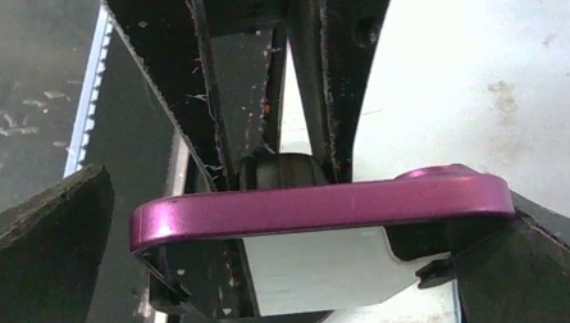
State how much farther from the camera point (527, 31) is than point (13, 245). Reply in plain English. The additional distance from the camera to point (527, 31), beyond point (13, 245), is 13.2 inches.
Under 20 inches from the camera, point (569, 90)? yes
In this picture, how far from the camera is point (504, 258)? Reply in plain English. Seen from the camera, point (504, 258) lies at a depth of 4.3 inches.
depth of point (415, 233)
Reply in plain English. Seen from the camera, point (415, 233) lies at a depth of 4.2 inches.
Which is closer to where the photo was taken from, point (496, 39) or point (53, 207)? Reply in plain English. Of point (496, 39) and point (53, 207), nearest the camera position is point (53, 207).
